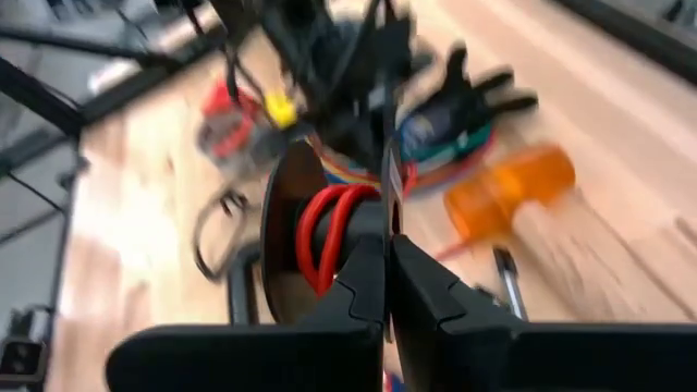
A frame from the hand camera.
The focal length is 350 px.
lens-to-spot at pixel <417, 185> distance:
349 mm
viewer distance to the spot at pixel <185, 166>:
499 mm
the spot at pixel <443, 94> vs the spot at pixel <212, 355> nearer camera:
The spot at pixel <212, 355>
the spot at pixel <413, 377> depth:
75 mm
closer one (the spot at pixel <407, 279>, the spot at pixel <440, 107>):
The spot at pixel <407, 279>
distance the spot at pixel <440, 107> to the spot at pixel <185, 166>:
358 mm
